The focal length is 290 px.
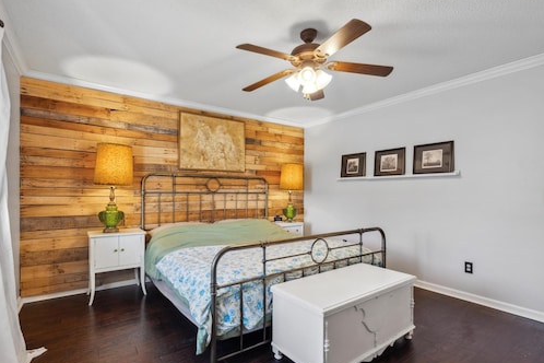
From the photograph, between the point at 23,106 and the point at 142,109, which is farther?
the point at 142,109

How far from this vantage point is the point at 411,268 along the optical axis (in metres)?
3.63

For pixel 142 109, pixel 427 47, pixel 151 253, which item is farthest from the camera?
pixel 142 109

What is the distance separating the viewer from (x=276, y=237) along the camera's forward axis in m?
3.45

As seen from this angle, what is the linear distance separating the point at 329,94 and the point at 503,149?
190 cm

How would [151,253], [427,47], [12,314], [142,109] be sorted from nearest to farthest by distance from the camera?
[12,314]
[427,47]
[151,253]
[142,109]

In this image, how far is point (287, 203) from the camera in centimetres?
501

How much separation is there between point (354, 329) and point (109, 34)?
2.79 meters

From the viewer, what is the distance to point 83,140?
318cm

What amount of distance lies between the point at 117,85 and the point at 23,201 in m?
1.59

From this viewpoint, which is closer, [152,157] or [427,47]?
[427,47]

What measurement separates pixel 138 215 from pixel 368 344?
290 centimetres

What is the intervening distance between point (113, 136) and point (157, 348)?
8.02 ft

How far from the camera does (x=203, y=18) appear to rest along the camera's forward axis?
2.05 metres

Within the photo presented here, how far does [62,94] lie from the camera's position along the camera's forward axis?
10.1ft

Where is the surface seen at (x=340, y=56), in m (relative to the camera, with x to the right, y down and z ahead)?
(0.61, -1.12, 2.66)

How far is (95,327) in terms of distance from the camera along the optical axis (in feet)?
7.74

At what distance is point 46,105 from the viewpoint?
299 cm

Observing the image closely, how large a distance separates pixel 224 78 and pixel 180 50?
26.2 inches

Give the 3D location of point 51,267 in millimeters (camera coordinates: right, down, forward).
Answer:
(-2394, 932, 2955)

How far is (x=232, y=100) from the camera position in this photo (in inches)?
150

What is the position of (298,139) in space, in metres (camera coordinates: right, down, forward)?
(0.46, -0.74, 5.18)

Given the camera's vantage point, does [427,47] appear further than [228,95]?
No
